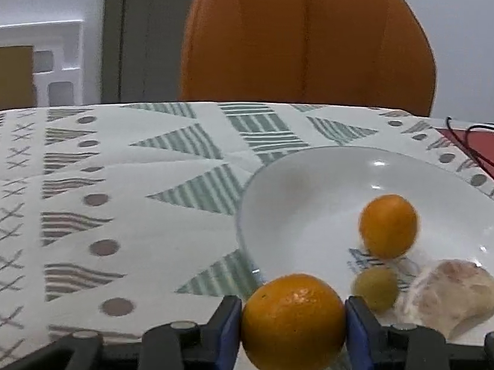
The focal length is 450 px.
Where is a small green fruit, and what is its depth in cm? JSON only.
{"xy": [376, 289], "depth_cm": 24.3}
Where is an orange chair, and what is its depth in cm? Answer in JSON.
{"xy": [307, 33], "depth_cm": 72.2}
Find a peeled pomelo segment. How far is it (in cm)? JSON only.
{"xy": [451, 295], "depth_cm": 25.2}
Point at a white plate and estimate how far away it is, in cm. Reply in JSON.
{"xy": [301, 184], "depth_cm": 30.9}
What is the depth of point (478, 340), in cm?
23.4
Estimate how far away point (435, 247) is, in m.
0.313
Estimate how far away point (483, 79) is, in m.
1.047
